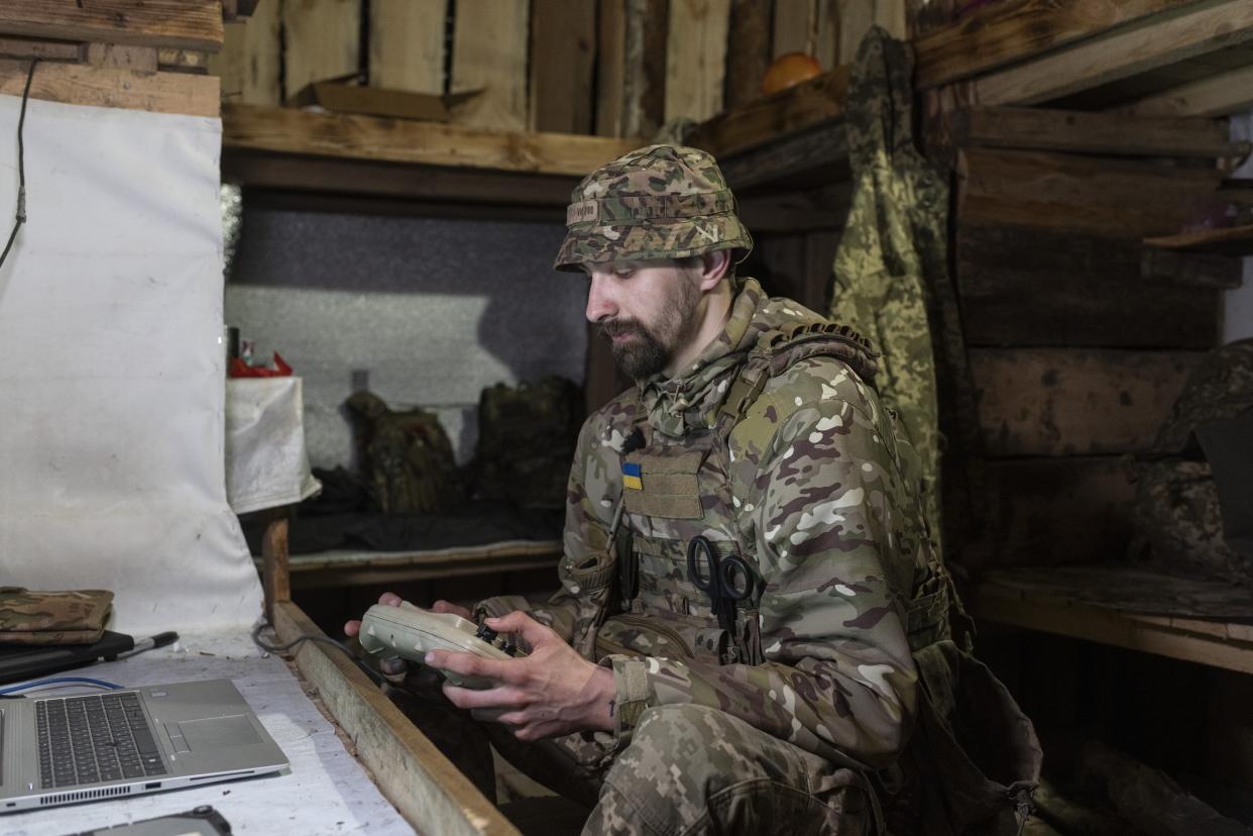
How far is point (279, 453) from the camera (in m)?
2.883
